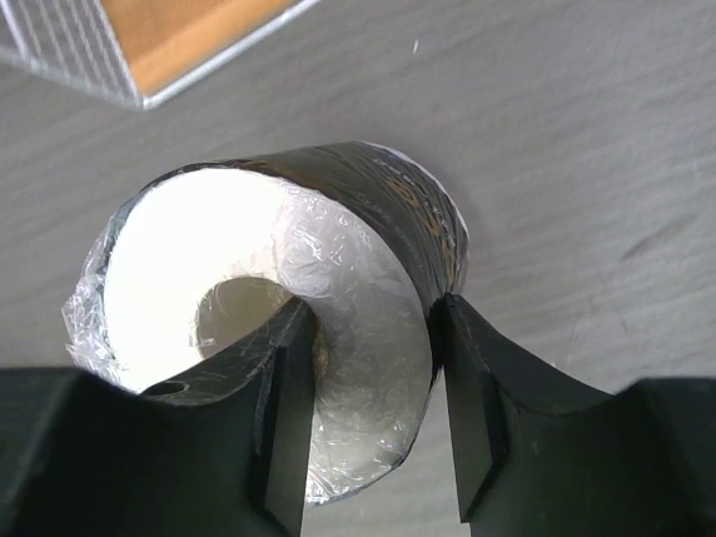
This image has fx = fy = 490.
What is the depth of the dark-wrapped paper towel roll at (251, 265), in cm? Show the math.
Actual size ≈ 9.2 cm
Opposite edges: (135, 196), (432, 374)
Size in the image = √((432 − 135)² + (374 − 196)²) = 346 px
Distance from the camera = focal length × actual size / size in the image = 490 × 9.2 / 346 = 13.0 cm
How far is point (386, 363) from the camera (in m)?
0.13
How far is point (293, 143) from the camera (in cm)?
29.4
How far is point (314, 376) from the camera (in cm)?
12.6
